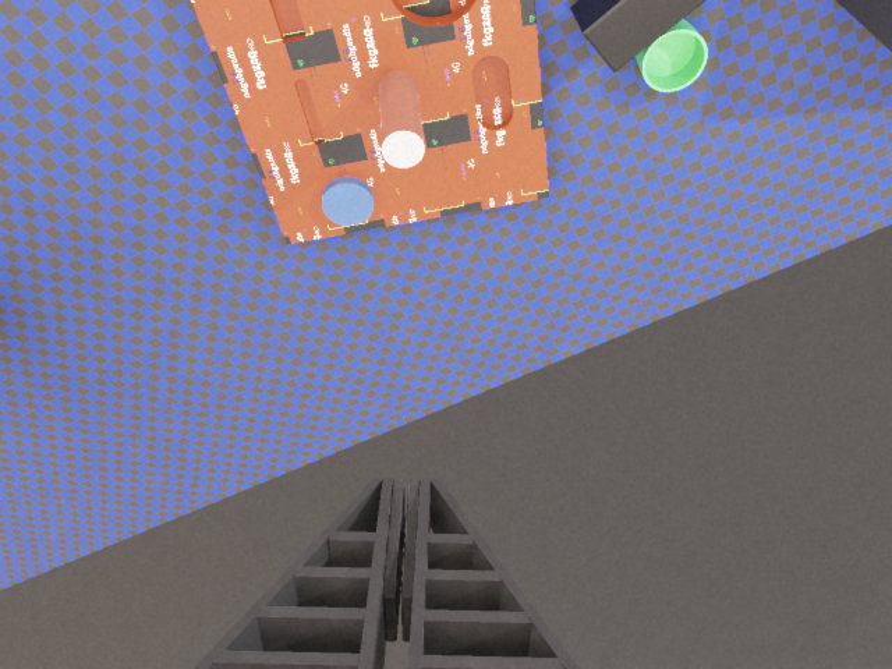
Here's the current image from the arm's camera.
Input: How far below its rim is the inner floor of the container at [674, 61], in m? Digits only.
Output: 0.014
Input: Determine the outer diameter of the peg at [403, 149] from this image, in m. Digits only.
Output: 0.021
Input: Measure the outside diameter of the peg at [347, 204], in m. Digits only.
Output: 0.032
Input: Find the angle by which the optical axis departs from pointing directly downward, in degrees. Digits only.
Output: 45
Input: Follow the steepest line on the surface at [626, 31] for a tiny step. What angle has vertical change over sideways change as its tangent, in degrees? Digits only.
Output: 0
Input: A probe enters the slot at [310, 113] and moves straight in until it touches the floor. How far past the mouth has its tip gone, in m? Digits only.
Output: 0.003
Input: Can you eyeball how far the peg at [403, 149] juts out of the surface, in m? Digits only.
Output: 0.064
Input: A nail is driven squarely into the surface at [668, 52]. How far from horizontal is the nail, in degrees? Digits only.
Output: 90
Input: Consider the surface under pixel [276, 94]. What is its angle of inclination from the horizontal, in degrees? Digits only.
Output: 0
